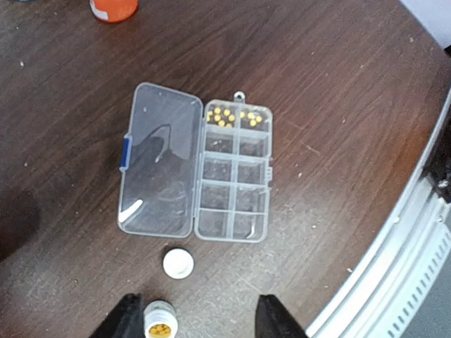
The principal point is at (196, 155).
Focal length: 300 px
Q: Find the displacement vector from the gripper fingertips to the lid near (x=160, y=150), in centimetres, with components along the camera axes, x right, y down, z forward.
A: (-3.4, -5.7, 16.9)
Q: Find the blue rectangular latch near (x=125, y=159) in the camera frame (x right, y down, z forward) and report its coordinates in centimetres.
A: (-5.8, 0.4, 23.5)
